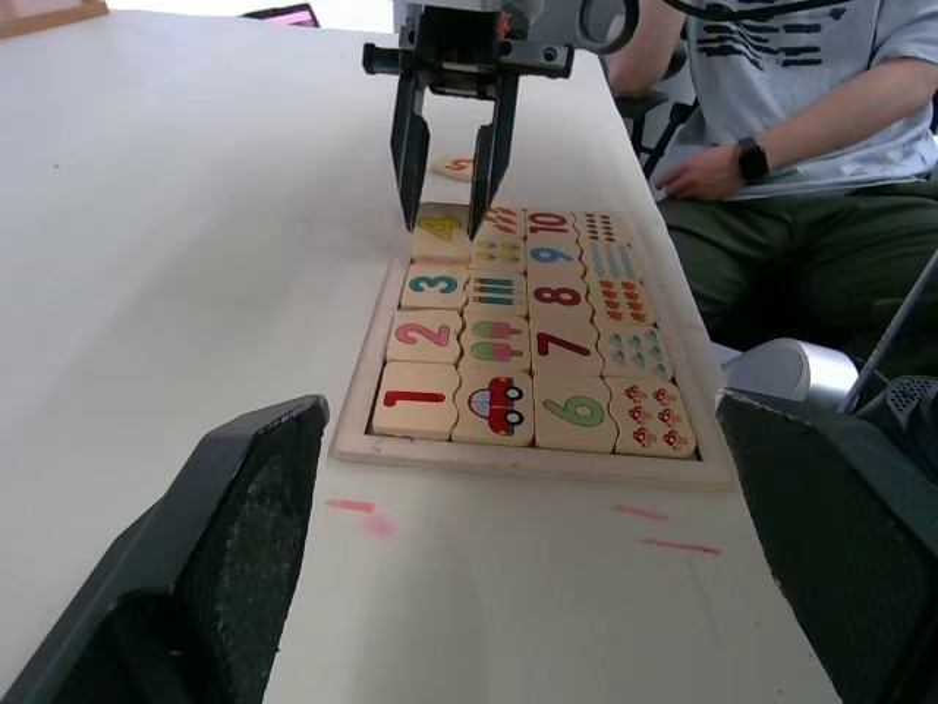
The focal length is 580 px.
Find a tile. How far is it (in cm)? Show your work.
Location: (415, 407)
Edges: (377, 397), (453, 403)
Span in the image = sqrt((453 - 377)**2 + (403 - 397)**2) = 76 px
True span ~ 2.7 cm
Distance from the camera = focal length * true span / span in the image = 580 * 2.7 / 76 = 20.6 cm
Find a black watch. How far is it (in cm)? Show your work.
Location: (754, 165)
Edges: (747, 139), (757, 180)
Span in the image = sqrt((757 - 747)**2 + (180 - 139)**2) = 42 px
True span ~ 6.7 cm
Distance from the camera = focal length * true span / span in the image = 580 * 6.7 / 42 = 92.5 cm
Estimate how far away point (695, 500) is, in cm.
18.5
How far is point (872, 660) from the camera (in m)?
0.065
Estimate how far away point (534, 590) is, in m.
0.158
